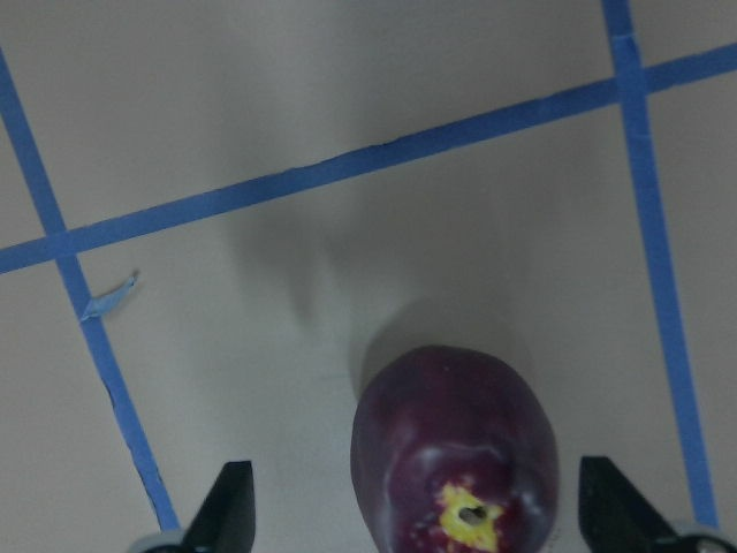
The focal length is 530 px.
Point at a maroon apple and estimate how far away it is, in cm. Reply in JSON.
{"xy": [454, 457], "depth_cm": 16.8}
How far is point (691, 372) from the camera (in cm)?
22.2
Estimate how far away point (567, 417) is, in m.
0.228
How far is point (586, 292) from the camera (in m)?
0.216
